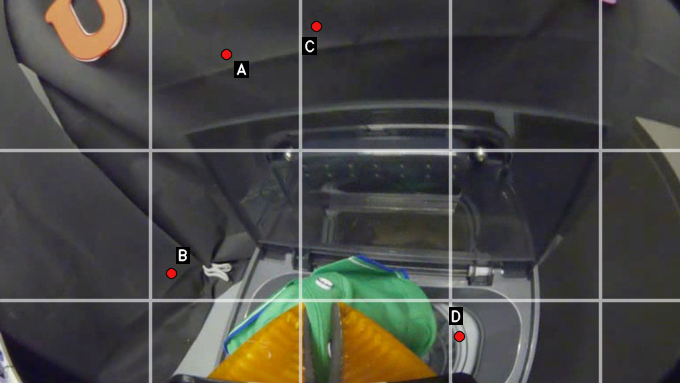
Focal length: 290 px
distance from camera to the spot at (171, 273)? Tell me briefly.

Close to 96.6 cm.

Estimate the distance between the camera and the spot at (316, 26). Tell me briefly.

That's 40.3 cm.

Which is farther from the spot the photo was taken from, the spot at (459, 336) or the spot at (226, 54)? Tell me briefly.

The spot at (226, 54) is deeper.

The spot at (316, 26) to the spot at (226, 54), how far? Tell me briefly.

About 18.8 cm apart.

